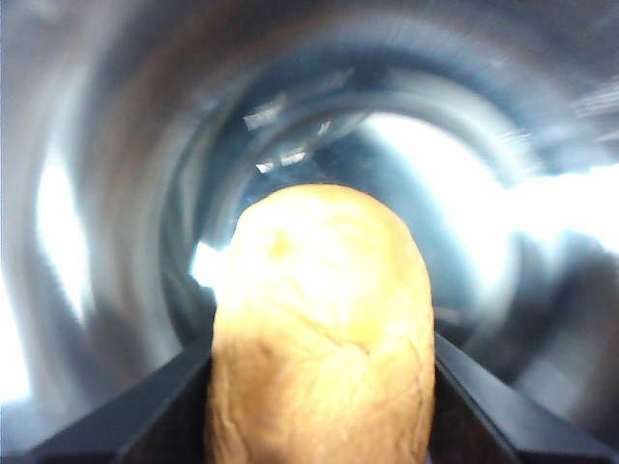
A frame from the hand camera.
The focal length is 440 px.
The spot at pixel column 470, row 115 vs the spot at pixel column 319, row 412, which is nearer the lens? The spot at pixel column 319, row 412
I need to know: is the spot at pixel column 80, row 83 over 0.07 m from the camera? Yes
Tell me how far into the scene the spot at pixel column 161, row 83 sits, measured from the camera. 0.150 m
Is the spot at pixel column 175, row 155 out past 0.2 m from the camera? No
